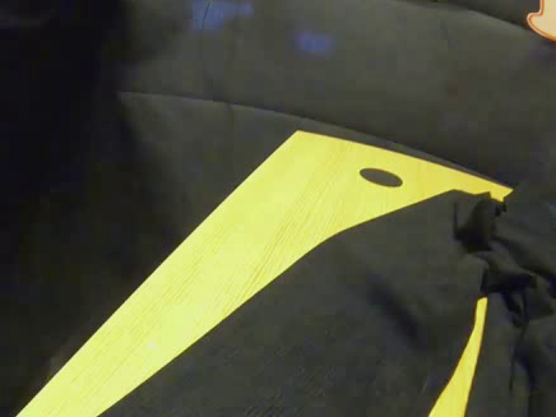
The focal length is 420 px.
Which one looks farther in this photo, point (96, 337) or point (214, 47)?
point (214, 47)

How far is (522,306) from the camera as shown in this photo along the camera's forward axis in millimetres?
245

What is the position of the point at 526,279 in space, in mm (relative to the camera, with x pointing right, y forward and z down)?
(190, 259, 45)

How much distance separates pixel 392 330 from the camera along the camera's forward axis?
8.47 inches

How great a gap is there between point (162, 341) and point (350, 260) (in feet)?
0.47

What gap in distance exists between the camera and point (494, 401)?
0.17 meters

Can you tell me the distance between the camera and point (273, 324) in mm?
206

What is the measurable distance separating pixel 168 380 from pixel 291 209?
0.21 m

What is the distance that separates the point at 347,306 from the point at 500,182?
61.2cm

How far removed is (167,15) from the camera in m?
0.71

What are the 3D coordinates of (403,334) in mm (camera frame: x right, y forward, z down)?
(75, 213, 76)

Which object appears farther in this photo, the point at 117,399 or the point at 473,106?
the point at 473,106

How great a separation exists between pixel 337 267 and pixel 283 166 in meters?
0.21

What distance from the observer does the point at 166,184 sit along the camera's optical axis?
2.853 ft

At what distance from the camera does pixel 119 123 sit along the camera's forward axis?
2.601ft

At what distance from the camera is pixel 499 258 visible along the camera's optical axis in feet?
0.94

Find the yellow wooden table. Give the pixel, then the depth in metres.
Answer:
[208, 268], 0.247 metres

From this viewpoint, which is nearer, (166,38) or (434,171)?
(434,171)
